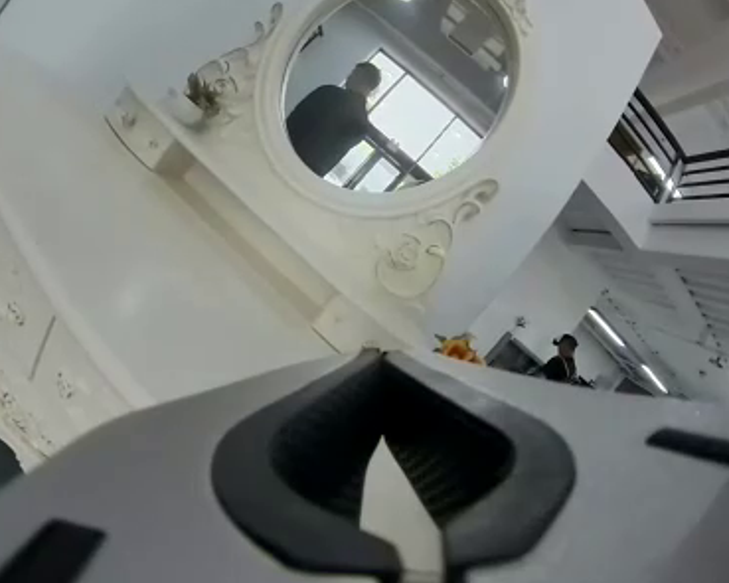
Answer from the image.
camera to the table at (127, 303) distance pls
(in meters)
0.225 meters
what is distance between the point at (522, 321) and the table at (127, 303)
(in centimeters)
402.9 centimeters
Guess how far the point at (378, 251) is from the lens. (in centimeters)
56.0 centimeters
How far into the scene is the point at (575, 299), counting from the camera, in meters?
3.587 meters
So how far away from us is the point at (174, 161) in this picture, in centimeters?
45.6 centimeters
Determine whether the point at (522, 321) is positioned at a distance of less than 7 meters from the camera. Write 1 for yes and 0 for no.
1
